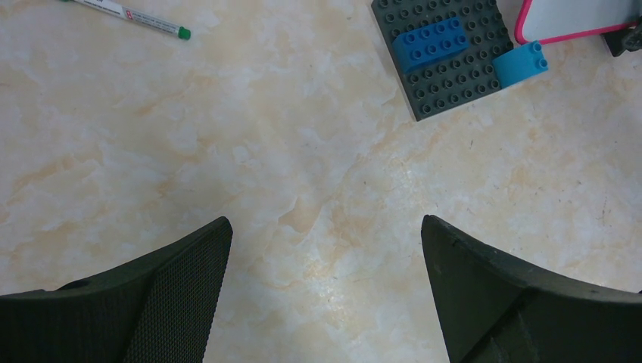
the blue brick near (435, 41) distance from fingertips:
0.243 metres
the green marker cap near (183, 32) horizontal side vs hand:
left
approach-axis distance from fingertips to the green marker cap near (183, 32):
0.209 metres
